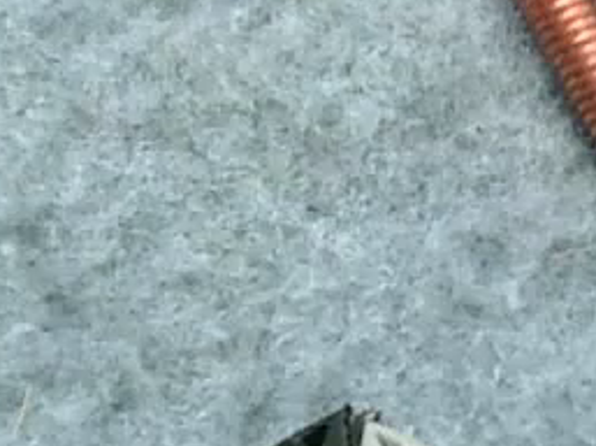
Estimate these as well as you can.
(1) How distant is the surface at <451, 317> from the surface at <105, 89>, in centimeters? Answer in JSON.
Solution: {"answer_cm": 5.2}
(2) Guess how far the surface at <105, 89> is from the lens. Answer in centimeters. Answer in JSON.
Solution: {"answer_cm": 13.7}
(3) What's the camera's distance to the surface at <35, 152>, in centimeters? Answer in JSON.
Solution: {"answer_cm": 13.9}
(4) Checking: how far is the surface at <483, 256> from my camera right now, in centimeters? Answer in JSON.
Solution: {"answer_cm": 12.4}
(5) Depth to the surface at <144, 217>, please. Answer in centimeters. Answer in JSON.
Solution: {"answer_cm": 13.4}
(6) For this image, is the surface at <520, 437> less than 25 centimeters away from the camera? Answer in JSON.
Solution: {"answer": true}
